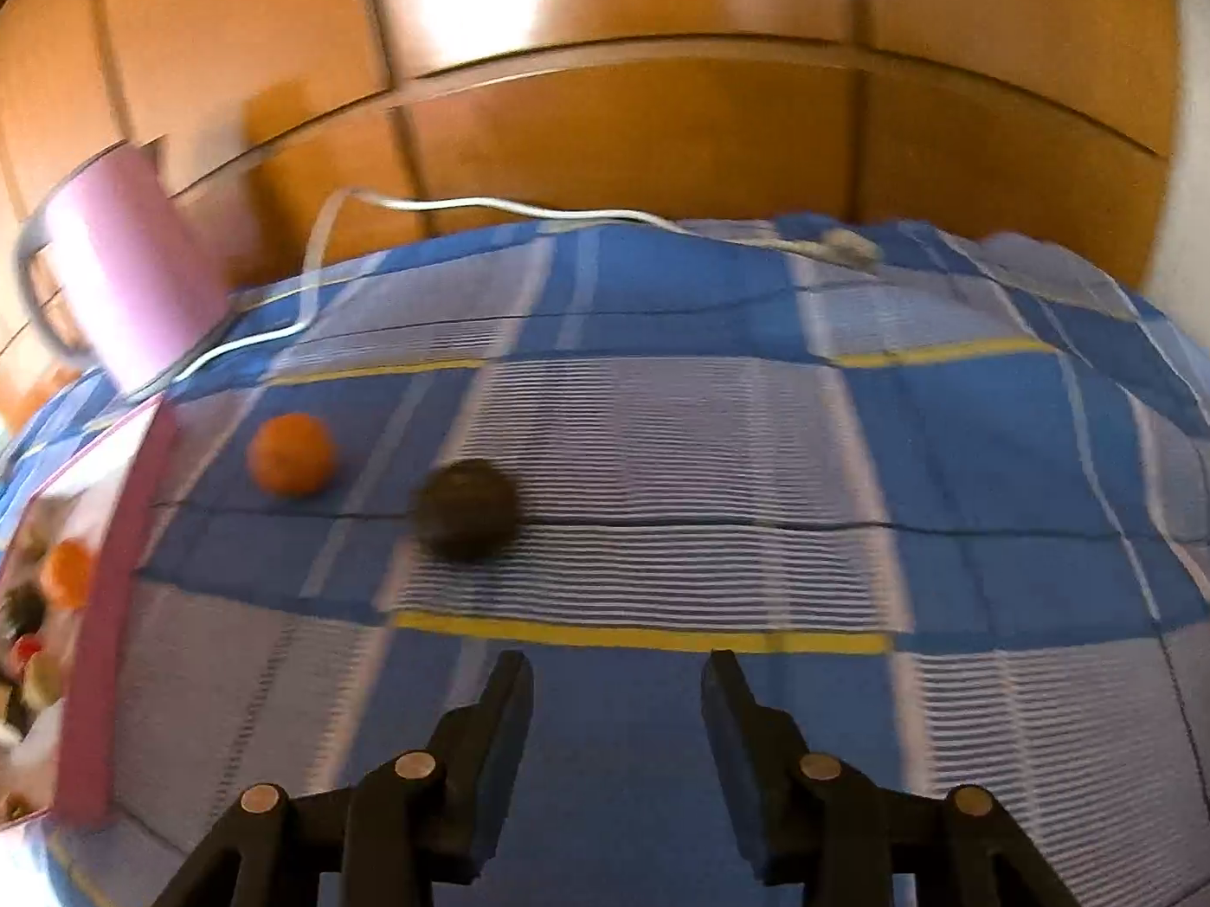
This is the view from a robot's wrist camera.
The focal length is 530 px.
the dark round fruit seen at 466,509 depth estimate: 177 mm
width (the dark round fruit seen at 466,509): 38 mm
the cloth seen at 981,524 z-depth: 173 mm
